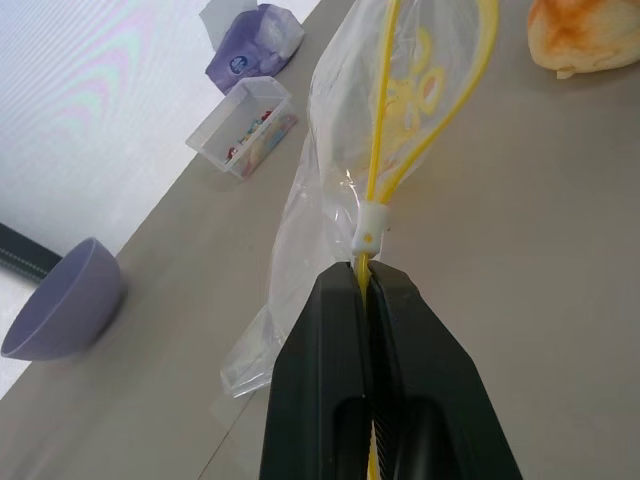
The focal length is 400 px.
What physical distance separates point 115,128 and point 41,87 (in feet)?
0.416

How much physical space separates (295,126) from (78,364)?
0.345 metres

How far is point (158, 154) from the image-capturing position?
78.5 cm

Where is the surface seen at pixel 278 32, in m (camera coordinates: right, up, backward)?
(-0.060, 0.299, -0.556)

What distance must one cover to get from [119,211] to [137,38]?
32.4 cm

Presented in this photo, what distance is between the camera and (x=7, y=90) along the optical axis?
65.0cm

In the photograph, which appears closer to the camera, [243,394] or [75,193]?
[243,394]

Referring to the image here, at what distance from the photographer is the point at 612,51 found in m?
0.171

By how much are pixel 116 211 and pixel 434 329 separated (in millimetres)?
823

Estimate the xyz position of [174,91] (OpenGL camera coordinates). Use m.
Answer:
(-0.287, 0.298, -0.770)

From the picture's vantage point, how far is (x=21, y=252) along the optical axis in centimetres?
69.7

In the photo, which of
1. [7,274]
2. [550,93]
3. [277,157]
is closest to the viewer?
[550,93]

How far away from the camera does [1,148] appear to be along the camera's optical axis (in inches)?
26.34

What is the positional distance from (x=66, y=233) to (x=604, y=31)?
0.838 metres

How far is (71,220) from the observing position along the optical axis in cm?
74.3

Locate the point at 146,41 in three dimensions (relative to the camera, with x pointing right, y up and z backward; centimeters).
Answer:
(-32.1, 37.2, -71.9)

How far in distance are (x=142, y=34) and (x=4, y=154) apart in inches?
12.61

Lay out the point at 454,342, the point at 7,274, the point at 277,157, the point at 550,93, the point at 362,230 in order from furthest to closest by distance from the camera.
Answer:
the point at 7,274, the point at 277,157, the point at 550,93, the point at 362,230, the point at 454,342

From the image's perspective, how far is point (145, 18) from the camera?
2.323 feet

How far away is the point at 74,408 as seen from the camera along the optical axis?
0.371 m

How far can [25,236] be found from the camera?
0.703 m

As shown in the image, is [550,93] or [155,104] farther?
[155,104]

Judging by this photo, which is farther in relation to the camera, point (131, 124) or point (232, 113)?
point (131, 124)
